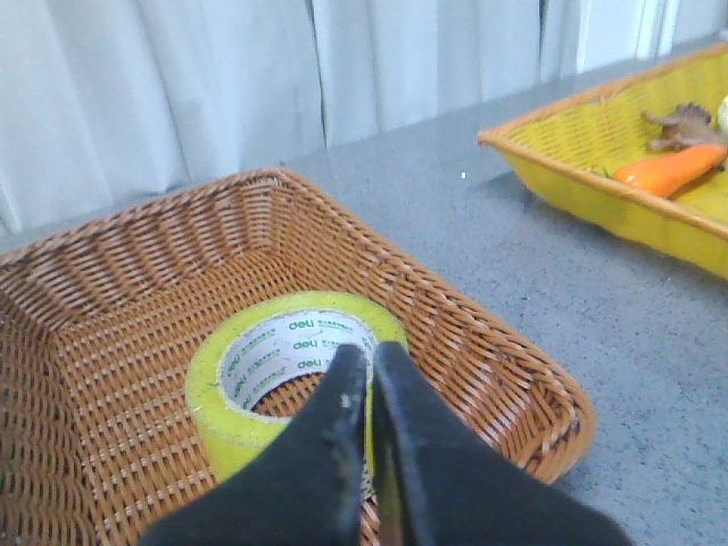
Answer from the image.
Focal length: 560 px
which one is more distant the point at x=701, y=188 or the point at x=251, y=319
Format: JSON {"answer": "point at x=701, y=188"}
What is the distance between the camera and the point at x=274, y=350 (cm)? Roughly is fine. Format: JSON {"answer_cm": 32}
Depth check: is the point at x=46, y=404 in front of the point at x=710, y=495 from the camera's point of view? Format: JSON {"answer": false}
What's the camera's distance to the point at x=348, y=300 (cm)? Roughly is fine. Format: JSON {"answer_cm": 31}
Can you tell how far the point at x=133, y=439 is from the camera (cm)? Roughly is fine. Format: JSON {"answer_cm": 31}
